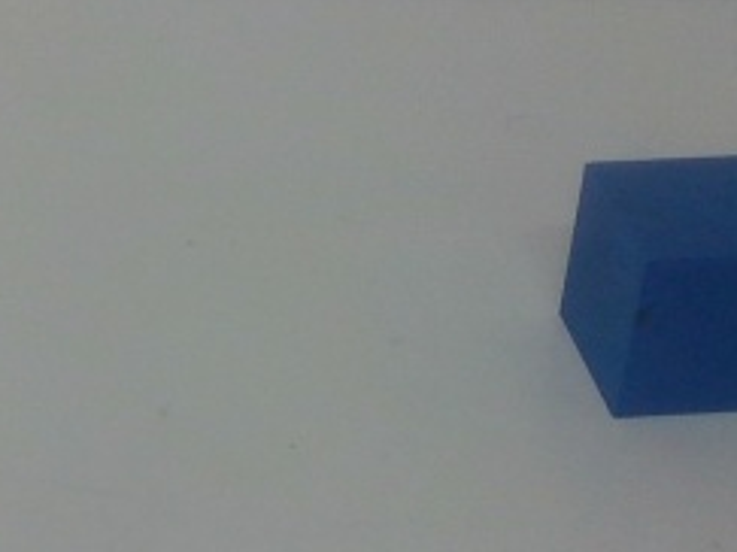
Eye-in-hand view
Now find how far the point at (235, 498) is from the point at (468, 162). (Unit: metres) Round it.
About 0.20 metres.
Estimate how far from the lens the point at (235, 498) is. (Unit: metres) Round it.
Roughly 0.34 metres.
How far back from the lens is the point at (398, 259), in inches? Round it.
Looks like 17 inches.
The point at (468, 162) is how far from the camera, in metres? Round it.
That's 0.50 metres.
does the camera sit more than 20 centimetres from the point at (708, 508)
yes
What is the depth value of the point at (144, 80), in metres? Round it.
0.55 metres or so.
